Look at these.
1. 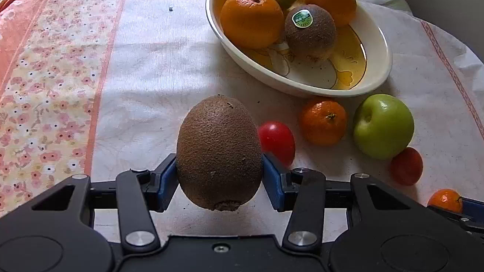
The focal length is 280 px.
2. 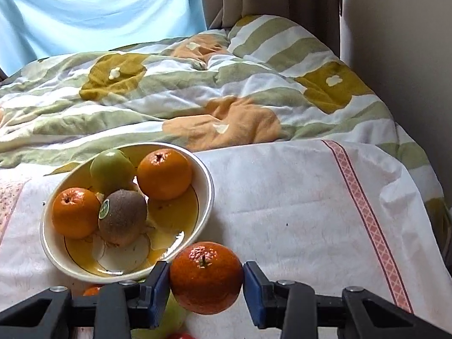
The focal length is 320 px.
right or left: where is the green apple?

left

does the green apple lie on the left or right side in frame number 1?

right

